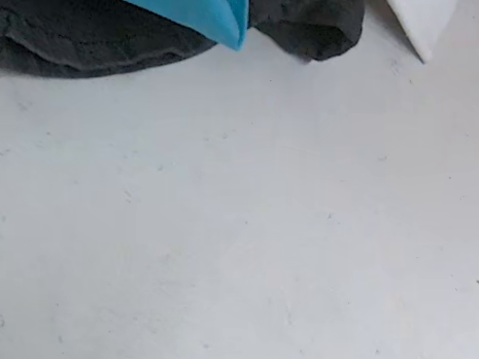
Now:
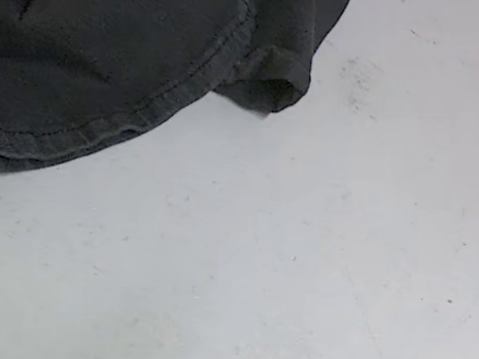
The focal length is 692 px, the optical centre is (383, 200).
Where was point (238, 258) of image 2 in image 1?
[274, 207]
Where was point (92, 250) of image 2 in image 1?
[125, 175]
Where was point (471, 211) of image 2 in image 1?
out of view
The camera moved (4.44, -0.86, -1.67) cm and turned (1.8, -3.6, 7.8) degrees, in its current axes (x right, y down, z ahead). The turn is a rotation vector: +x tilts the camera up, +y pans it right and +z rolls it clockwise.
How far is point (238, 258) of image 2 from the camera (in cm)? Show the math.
In image 1: (274, 207)
Lens distortion: small
Without the rotation = (274, 207) rotated by (-1.8, 3.6, -7.8) degrees = (321, 240)
Shift in x = 321 - 238 = 83 px
Pixels from centre = 321 - 383 = -62 px
Depth = (focal length * move right - pixels from centre * move ahead) / shift = (692 * 4.44 - (-62) * (-1.67)) / 83 = (3072.48 - 103.54) / 83 = 2968.94 / 83 = 35.8 cm
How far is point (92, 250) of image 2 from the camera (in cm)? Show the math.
In image 1: (125, 175)
Lens distortion: small
Without the rotation = (125, 175) rotated by (-1.8, 3.6, -7.8) degrees = (174, 229)
Shift in x = 174 - 92 = 82 px
Pixels from centre = 174 - 383 = -209 px
Depth = (focal length * move right - pixels from centre * move ahead) / shift = (692 * 4.44 - (-209) * (-1.67)) / 82 = (3072.48 - 349.03) / 82 = 2723.45 / 82 = 33.2 cm
